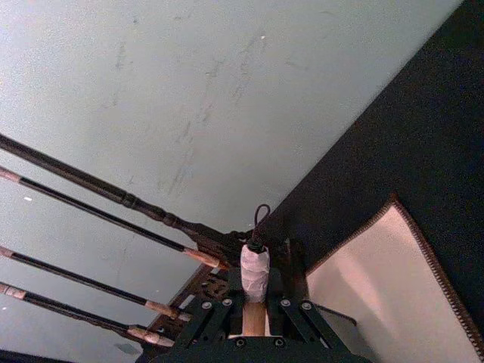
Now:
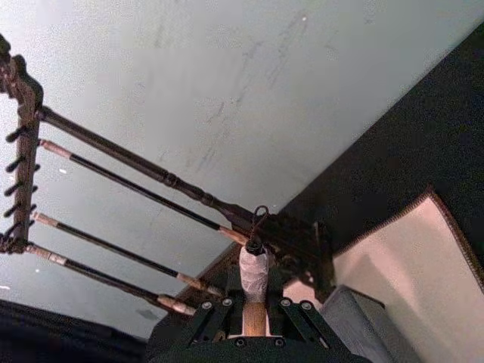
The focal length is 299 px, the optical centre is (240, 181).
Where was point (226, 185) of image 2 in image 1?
[199, 206]
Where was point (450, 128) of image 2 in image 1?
[409, 136]
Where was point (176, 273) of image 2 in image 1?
[144, 300]
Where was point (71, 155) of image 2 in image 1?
[21, 179]
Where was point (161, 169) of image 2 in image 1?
[118, 190]
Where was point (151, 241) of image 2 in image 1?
[126, 269]
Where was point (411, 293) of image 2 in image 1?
[381, 306]
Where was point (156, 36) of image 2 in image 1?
[118, 58]
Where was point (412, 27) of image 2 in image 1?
[367, 43]
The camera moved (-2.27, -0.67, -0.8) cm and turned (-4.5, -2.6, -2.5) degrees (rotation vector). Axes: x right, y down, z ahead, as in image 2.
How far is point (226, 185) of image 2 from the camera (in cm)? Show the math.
Match in image 1: (199, 206)
Lens distortion: small
Without the rotation = (199, 206) rotated by (4.5, 2.6, 2.5) degrees = (212, 181)
Disparity in x = 212 - 226 = -14 px
Pixels from centre = 212 - 240 = -28 px
Depth = (focal length * move right - pixels from centre * move ahead) / disparity = (299 * (-2.27) - (-28) * (-0.8)) / (-14) = (-678.73 - 22.4) / (-14) = -701.13 / (-14) = 50.1 cm
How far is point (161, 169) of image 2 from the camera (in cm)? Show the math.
Match in image 1: (118, 190)
Lens distortion: small
Without the rotation = (118, 190) rotated by (4.5, 2.6, 2.5) degrees = (134, 162)
Disparity in x = 134 - 161 = -27 px
Pixels from centre = 134 - 240 = -106 px
Depth = (focal length * move right - pixels from centre * move ahead) / disparity = (299 * (-2.27) - (-106) * (-0.8)) / (-27) = (-678.73 - 84.8) / (-27) = -763.53 / (-27) = 28.3 cm
